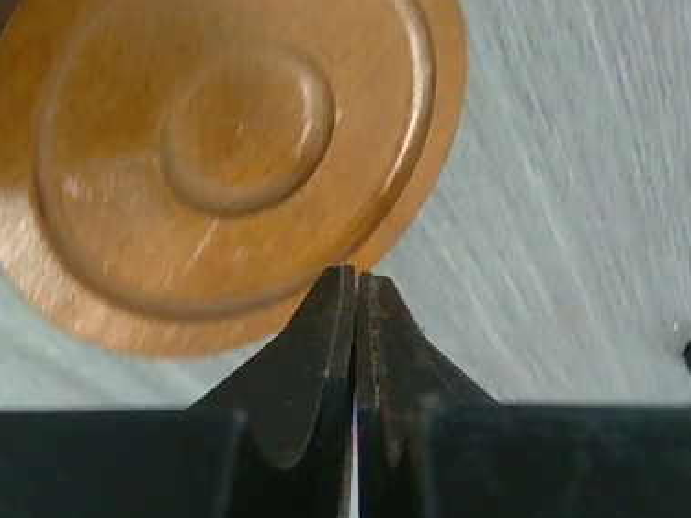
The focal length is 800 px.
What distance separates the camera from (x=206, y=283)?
18.0cm

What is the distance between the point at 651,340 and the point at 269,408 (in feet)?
1.004

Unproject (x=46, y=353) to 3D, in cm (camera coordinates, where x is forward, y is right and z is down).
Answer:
(17.7, -6.5, 2.0)

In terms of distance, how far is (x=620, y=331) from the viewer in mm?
328

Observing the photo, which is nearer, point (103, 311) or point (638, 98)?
point (103, 311)

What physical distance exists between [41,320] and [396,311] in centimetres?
8.9

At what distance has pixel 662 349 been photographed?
0.365 metres

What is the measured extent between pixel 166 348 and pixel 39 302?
0.109 feet

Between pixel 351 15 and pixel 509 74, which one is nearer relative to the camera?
pixel 351 15

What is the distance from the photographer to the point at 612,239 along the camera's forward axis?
28.6cm

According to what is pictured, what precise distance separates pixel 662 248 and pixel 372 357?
0.245m

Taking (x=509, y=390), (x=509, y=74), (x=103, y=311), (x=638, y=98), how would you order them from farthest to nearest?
(x=509, y=390), (x=638, y=98), (x=509, y=74), (x=103, y=311)

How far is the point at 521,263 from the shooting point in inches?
10.29

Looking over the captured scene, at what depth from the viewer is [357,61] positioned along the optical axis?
0.552 feet

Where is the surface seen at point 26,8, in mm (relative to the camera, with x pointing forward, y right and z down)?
(126, -52, -41)

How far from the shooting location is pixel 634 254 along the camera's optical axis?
302 millimetres

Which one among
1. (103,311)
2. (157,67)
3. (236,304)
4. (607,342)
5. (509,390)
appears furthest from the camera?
(607,342)

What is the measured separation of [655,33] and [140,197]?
0.166m

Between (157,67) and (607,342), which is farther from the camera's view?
(607,342)

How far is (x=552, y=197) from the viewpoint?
25.1cm

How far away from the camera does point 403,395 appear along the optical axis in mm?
88

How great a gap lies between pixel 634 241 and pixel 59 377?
210 mm

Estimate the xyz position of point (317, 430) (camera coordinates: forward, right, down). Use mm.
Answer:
(75, -3, 16)
